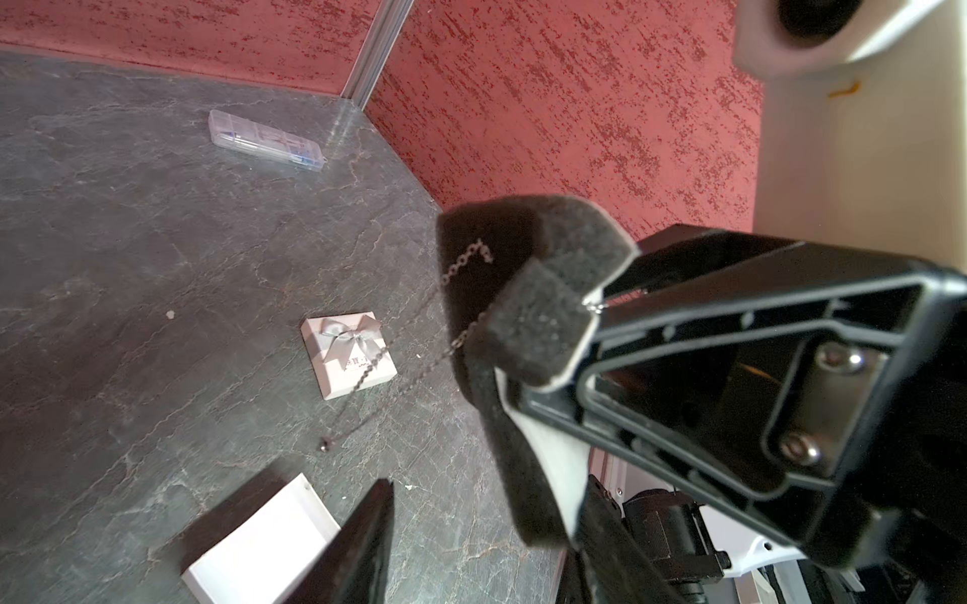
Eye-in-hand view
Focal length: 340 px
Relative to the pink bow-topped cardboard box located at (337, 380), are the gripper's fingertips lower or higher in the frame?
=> In the frame, the gripper's fingertips appear lower than the pink bow-topped cardboard box located at (337, 380).
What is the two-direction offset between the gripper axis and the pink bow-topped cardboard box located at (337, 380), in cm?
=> It's 13.2 cm left and 11.7 cm down in the gripper's frame.
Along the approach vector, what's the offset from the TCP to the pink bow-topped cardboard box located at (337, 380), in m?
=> 0.188 m forward.
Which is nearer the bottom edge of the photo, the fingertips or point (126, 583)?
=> Point (126, 583) is nearer the bottom of the photo than the fingertips.
